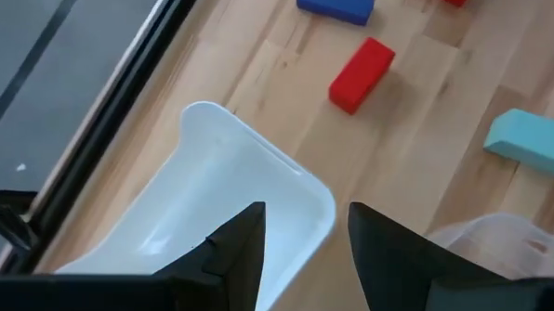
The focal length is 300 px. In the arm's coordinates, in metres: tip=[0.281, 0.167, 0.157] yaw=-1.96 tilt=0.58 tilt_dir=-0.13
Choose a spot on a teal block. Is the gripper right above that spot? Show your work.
Teal block: at (534, 139)
Going straight down, the gripper lands at: (328, 224)
Offset right in the image ~ 0.164 m
Offset up in the image ~ 0.064 m
Image right, in the arm's axes = (cos(yaw), sin(yaw)) = (cos(-1.96), sin(-1.96)) = (-0.379, -0.925)
Image up, in the arm's axes = (-sin(yaw), cos(yaw)) = (0.925, -0.379)
Move = offset right * image right + offset up * image up = 0.164 * (-0.379, -0.925) + 0.064 * (0.925, -0.379) = (-0.003, -0.176) m
New position = tip + move = (0.281, 0.167) + (-0.003, -0.176) = (0.278, -0.009) m
Distance to move = sqrt((-0.003)**2 + (-0.176)**2) = 0.176 m
Lined up (within 0.02 m)? 0.176 >= 0.02, so no
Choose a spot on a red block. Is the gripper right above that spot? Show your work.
Red block: at (368, 65)
Going straight down, the gripper lands at: (328, 224)
Offset right in the image ~ 0.040 m
Offset up in the image ~ 0.136 m
Image right, in the arm's axes = (cos(yaw), sin(yaw)) = (cos(-1.96), sin(-1.96)) = (-0.379, -0.925)
Image up, in the arm's axes = (-sin(yaw), cos(yaw)) = (0.925, -0.379)
Move = offset right * image right + offset up * image up = 0.040 * (-0.379, -0.925) + 0.136 * (0.925, -0.379) = (0.111, -0.089) m
New position = tip + move = (0.281, 0.167) + (0.111, -0.089) = (0.392, 0.078) m
Distance to move = sqrt(0.111**2 + (-0.089)**2) = 0.142 m
Lined up (within 0.02 m)? 0.142 >= 0.02, so no
